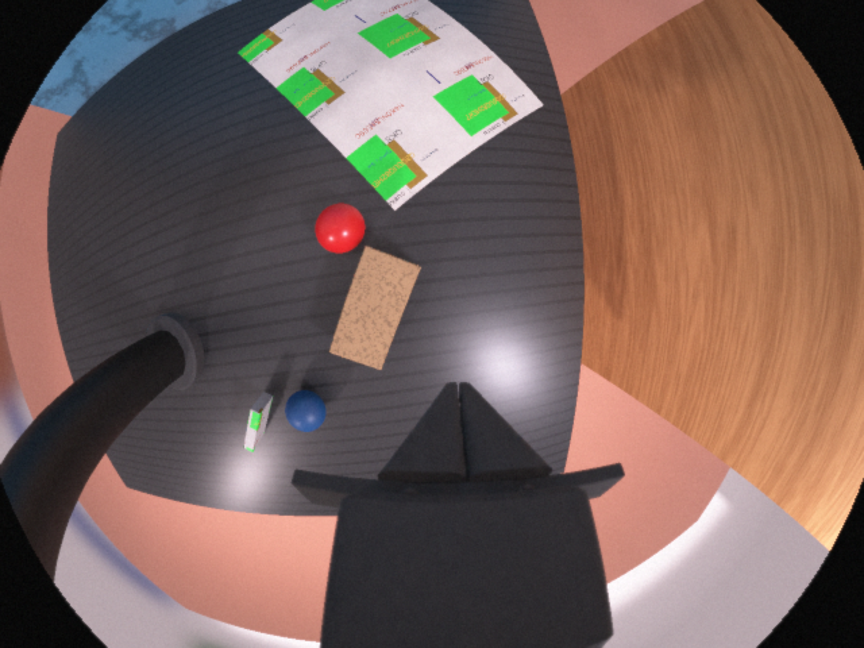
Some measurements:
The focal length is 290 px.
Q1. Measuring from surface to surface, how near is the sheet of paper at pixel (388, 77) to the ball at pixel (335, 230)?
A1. 3.0 cm

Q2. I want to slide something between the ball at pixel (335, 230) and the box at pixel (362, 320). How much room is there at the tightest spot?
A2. 0.7 cm

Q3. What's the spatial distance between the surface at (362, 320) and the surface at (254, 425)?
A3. 16.2 cm

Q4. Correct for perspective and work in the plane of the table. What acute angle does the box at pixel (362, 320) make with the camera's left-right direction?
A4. 68 deg

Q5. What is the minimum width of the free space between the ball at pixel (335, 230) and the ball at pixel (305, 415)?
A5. 13.7 cm

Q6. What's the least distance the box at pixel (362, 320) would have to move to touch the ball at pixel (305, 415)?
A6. 5.7 cm

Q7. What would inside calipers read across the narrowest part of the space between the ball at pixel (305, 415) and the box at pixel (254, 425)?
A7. 2.3 cm

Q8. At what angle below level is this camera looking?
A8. 74 deg

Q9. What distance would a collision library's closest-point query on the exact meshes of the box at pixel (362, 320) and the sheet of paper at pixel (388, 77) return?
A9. 4.0 cm

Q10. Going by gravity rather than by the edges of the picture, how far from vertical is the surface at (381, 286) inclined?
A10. 90 deg

